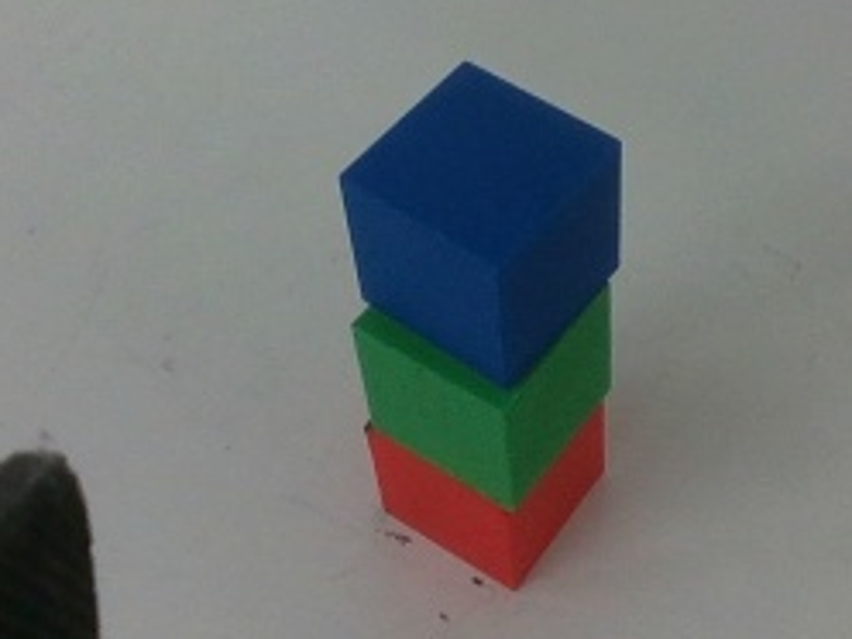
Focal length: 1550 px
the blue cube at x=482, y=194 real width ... 6.9 centimeters.
